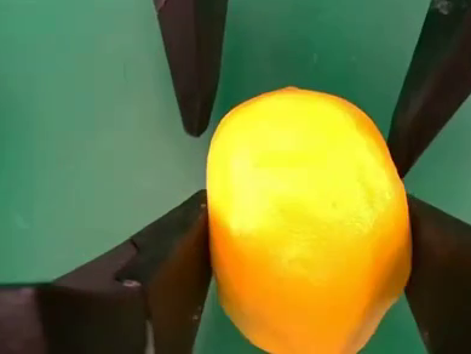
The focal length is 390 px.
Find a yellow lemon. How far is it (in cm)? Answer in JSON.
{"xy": [310, 234], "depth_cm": 7.9}
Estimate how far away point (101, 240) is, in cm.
11.9
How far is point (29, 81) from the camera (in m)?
0.14
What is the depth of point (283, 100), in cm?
9.6
